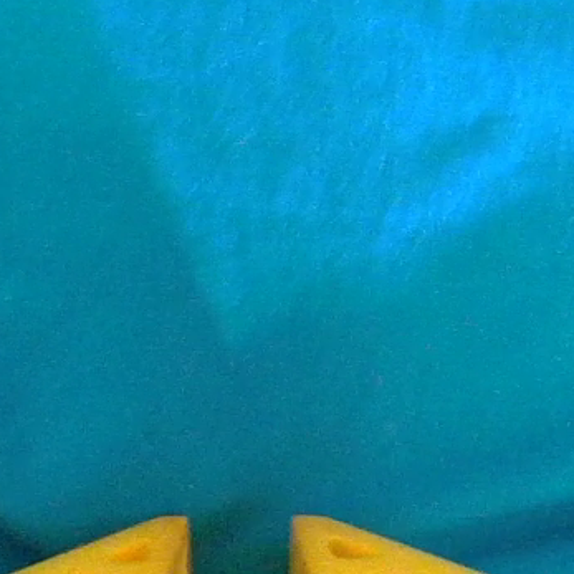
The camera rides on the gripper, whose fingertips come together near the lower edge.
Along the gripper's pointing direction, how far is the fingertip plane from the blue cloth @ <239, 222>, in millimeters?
about 17 mm
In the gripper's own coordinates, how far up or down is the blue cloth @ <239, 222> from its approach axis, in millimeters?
up by 44 mm
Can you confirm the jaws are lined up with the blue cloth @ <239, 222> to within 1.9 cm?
no
